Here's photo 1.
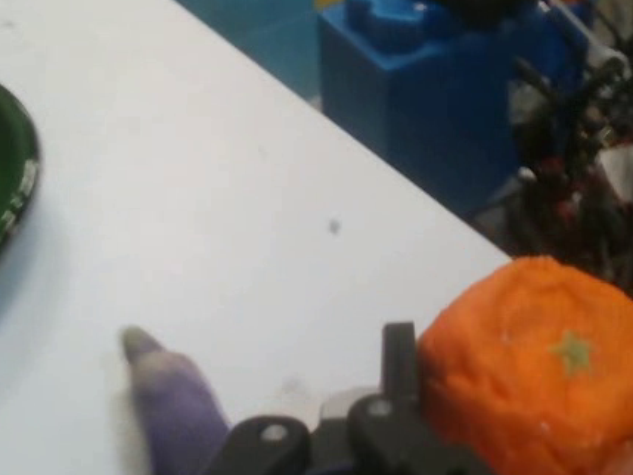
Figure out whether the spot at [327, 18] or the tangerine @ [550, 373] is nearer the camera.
The tangerine @ [550, 373]
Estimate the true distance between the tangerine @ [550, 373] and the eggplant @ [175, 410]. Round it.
About 15 centimetres
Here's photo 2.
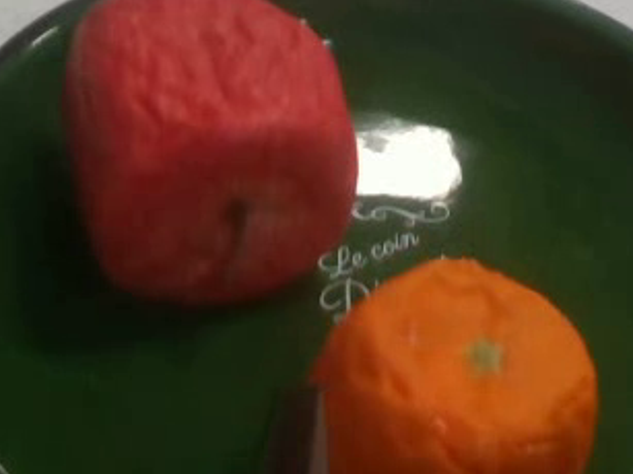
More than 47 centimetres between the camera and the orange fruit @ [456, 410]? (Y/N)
N
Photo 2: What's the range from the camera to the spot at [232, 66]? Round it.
About 28 centimetres
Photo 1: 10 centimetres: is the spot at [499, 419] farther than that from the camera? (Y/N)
Y
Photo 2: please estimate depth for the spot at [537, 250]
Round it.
About 34 centimetres
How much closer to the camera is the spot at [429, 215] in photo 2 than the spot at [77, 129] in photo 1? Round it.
11 centimetres
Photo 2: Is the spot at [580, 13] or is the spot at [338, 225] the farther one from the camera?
The spot at [580, 13]
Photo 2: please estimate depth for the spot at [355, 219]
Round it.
About 34 centimetres
